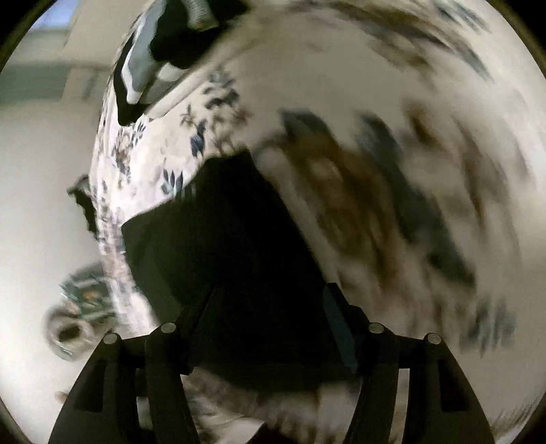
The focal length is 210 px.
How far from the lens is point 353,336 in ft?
0.220

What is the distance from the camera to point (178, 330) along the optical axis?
7.1 cm

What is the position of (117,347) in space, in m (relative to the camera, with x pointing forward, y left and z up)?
(0.052, 0.055, -0.041)

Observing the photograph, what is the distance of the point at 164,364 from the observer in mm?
50

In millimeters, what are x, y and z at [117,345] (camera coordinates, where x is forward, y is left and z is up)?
(53, 55, -41)

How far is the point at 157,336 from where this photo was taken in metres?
0.063

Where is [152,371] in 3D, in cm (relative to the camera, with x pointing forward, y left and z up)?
(4.5, 3.5, -4.2)

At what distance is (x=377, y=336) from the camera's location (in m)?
0.065

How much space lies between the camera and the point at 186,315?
0.279ft

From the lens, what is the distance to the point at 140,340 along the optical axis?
64 millimetres

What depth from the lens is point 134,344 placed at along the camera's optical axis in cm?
6.1

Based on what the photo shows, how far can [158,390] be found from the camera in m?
0.039
